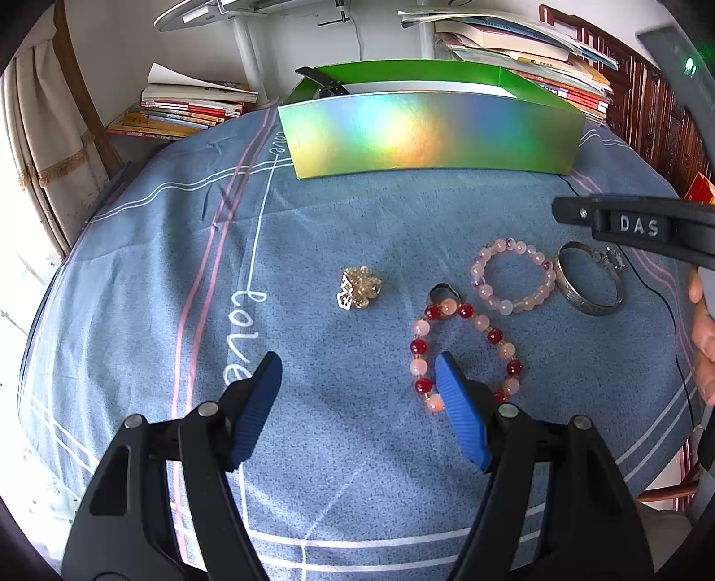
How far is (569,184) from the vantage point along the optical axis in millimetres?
196

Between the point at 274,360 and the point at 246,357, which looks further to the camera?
the point at 246,357

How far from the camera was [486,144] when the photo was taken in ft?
0.63

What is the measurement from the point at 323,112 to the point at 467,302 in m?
0.17

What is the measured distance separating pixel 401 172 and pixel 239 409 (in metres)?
0.21

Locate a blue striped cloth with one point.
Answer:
(311, 214)

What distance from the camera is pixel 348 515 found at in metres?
0.09

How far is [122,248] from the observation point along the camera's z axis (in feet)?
0.73

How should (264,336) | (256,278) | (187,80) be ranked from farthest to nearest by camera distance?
(187,80) > (256,278) > (264,336)

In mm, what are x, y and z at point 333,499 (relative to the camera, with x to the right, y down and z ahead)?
(-10, 91, 94)

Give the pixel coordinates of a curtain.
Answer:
(47,147)

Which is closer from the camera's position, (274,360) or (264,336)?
(274,360)

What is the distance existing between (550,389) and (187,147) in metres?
0.55

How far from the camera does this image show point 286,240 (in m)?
0.19

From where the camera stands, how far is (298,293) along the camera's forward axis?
0.16 m

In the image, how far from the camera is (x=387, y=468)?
0.329ft

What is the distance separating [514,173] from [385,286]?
175 millimetres

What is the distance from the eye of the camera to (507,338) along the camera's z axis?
0.418ft

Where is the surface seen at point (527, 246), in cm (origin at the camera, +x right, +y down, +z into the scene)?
(11.4, -2.8, 15.7)
